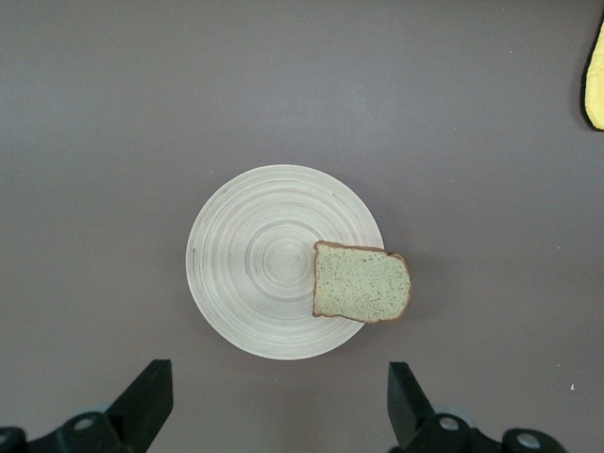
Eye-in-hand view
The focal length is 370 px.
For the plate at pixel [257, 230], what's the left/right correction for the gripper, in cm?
6.4 centimetres to the left
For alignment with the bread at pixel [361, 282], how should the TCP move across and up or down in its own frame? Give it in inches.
3.6 inches to the right; 1.8 inches down
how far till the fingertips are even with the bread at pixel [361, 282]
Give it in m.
about 0.361 metres
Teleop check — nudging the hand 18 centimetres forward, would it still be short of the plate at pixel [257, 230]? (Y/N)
Y
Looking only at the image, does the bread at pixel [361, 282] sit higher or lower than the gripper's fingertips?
higher
